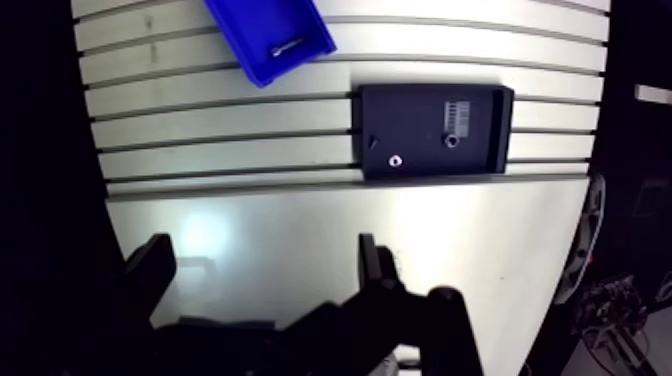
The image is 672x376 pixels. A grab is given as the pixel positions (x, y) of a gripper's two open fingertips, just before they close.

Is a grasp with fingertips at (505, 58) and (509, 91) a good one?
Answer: No

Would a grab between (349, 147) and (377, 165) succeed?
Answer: No

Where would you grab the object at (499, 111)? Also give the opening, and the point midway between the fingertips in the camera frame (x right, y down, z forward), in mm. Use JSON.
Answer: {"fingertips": [[437, 75], [437, 98]], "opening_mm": 31, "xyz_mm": [139, -147, 479]}

